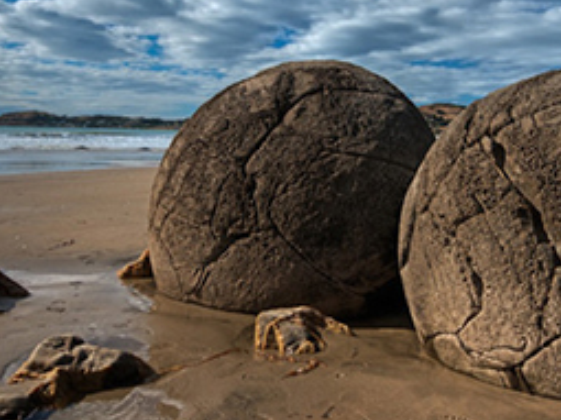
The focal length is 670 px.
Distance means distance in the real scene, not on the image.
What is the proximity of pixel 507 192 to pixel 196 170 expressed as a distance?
2.60 m

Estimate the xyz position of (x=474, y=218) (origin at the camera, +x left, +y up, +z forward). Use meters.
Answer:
(-1.10, -0.04, 3.74)

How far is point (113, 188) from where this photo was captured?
1605cm

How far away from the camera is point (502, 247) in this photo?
3605mm

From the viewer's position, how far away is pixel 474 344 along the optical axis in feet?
12.5

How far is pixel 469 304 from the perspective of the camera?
3.83 metres

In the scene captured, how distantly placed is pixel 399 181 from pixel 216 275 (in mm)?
1599

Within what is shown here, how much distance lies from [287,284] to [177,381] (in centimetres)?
126

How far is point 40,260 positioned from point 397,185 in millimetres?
4697

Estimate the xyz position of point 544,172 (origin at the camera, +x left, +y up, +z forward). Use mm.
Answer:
(-1399, 205, 3459)

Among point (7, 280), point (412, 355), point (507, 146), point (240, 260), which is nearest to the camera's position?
point (507, 146)

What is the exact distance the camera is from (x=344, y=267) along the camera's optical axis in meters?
5.00

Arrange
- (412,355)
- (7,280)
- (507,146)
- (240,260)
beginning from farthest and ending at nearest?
(7,280)
(240,260)
(412,355)
(507,146)

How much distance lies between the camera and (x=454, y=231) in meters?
3.86

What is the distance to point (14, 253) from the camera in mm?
8322

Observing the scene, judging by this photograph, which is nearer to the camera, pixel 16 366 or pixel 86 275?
pixel 16 366

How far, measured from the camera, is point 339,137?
5043mm

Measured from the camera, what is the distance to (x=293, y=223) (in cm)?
499

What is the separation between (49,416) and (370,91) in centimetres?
331

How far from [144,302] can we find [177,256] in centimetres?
61

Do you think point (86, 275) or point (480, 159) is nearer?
point (480, 159)

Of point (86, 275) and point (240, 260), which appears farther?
point (86, 275)

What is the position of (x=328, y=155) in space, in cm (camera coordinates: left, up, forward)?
(-37, 43, 498)
